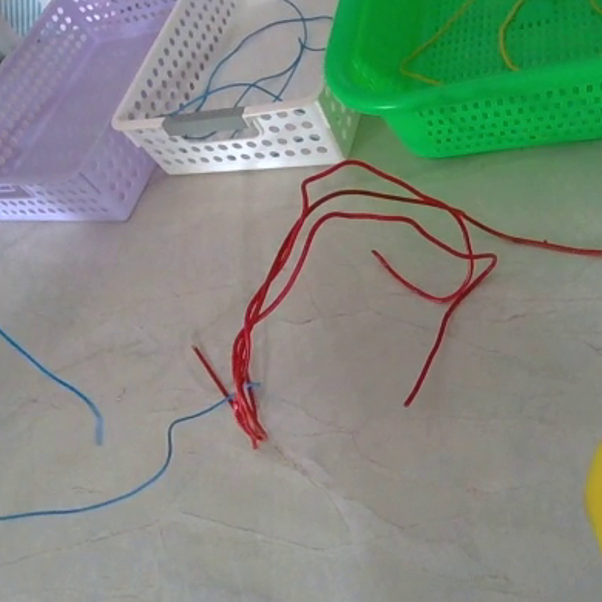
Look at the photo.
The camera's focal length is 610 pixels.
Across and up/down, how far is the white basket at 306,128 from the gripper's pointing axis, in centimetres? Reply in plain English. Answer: In gripper coordinates, pointing the fingers straight at the white basket at 306,128 calls for a shift of 2.4 centimetres to the right and 5.5 centimetres down.
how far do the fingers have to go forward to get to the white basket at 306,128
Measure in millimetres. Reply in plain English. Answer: Along the tool axis, the white basket at 306,128 sits beyond the tool tip by 399 millimetres.
